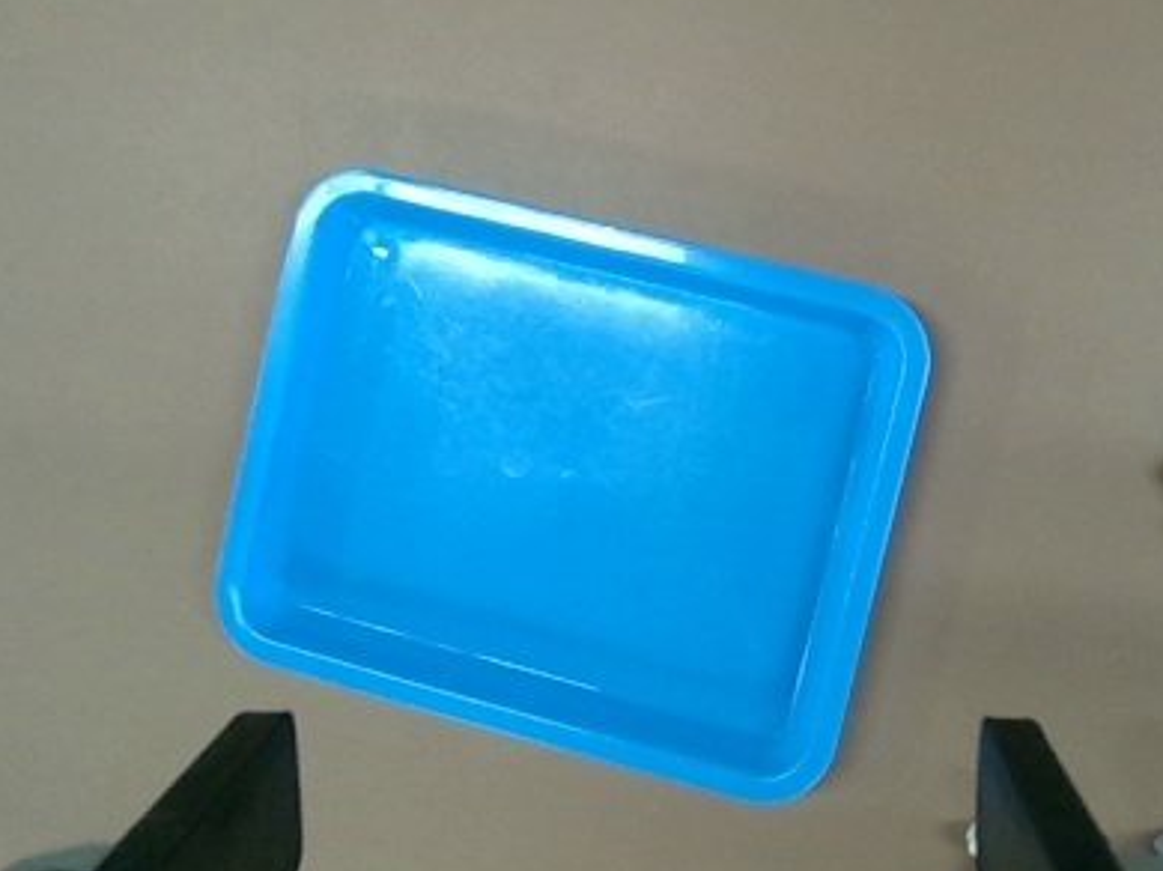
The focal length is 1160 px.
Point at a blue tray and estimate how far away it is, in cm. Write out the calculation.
Position in the image: (571, 475)
Endpoints: (255, 404), (880, 560)
Apparent span = sqrt((880 - 255)**2 + (560 - 404)**2) = 644 px
Actual span ~ 33.1 cm
Depth = focal length * actual span / apparent span = 1160 * 33.1 / 644 = 59.6 cm
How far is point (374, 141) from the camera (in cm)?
62.2
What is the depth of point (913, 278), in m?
0.59
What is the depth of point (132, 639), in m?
0.64
